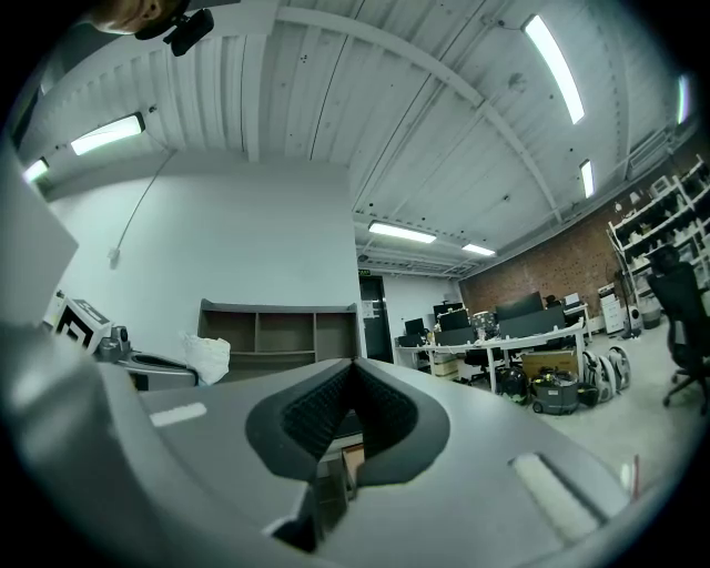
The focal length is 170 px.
Can you tell if the surface at (265, 174) is closer to the camera than the surface at (208, 259)?
A: No B: Yes
Answer: A
Next: the surface at (355, 128) or the surface at (354, 315), which is closer to the camera?
A: the surface at (354, 315) B: the surface at (355, 128)
Answer: A
Measured from the camera, is the surface at (462, 335) farther than the surface at (326, 151)?
A: No B: Yes
Answer: B
How far does the surface at (341, 206) lie from the point of view of this shot?
A: 4.7 ft B: 10.6 ft C: 7.1 ft D: 16.0 ft
Answer: A
what is distance between the surface at (326, 151) and the surface at (208, 259)
A: 8.3 ft B: 4.9 ft C: 2.9 ft D: 1.7 ft
Answer: B
Estimate the true distance between the surface at (462, 335) and the surface at (265, 174).
A: 14.8 ft B: 10.4 ft C: 20.9 ft
Answer: B
